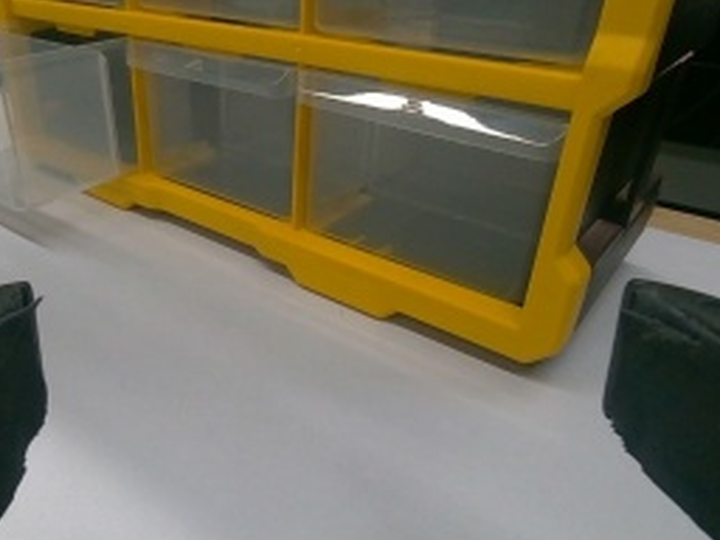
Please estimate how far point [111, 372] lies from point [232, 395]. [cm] approx. 5.2 centimetres
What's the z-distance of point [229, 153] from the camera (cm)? approx. 32.9 centimetres
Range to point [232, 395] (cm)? approx. 23.7 centimetres
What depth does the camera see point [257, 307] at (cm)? approx. 29.4 centimetres
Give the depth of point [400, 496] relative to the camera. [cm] approx. 20.6 centimetres
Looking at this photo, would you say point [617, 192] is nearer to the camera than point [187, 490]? no
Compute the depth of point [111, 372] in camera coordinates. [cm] approx. 24.0 centimetres
